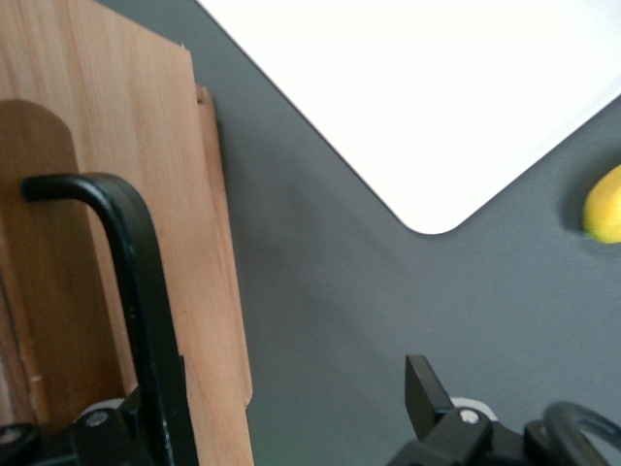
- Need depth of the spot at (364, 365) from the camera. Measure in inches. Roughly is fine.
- Roughly 16 inches.
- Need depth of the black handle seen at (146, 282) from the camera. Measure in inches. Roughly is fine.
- Roughly 4 inches.
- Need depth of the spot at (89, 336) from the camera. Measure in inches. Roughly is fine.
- Roughly 5 inches.
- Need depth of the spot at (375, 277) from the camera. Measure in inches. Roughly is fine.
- Roughly 15 inches.
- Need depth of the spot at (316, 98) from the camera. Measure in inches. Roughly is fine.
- Roughly 14 inches.
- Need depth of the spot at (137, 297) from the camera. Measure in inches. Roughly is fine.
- Roughly 4 inches.
